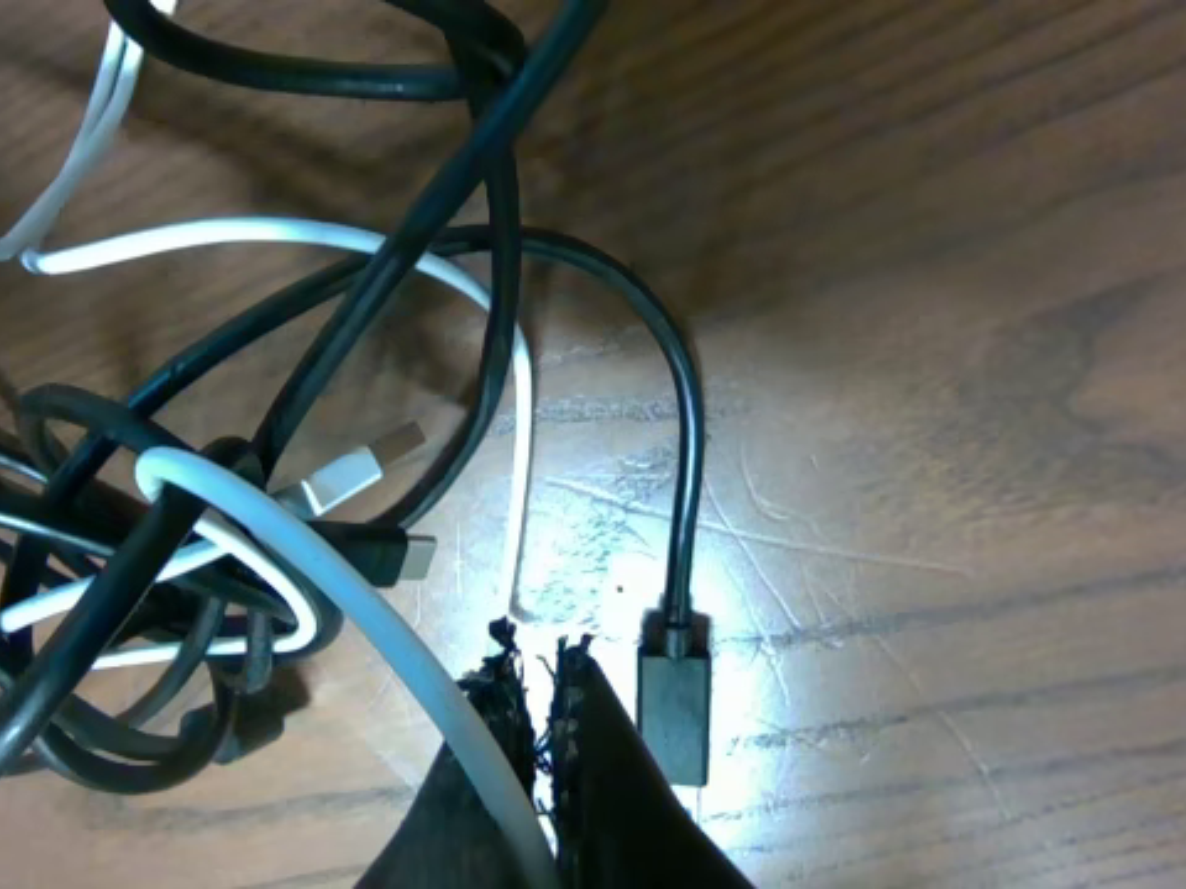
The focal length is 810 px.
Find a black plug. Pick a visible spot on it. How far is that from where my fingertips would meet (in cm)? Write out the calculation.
Where the fingertips would meet: pixel (514, 735), depth ≈ 9.5 cm
Black plug: pixel (675, 645), depth ≈ 16.5 cm
Forward = object depth − fingertip depth = 16.5 − 9.5 = 7.0 cm
Right of the fingertips ≈ 3.3 cm
Down from the fingertips ≈ 0.7 cm
Distance = √(forward² + right² + down²) = √(7.0² + 3.3² + 0.7²) = 7.8 cm
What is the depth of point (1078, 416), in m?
0.14
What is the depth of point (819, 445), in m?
0.15
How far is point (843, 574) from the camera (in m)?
0.16
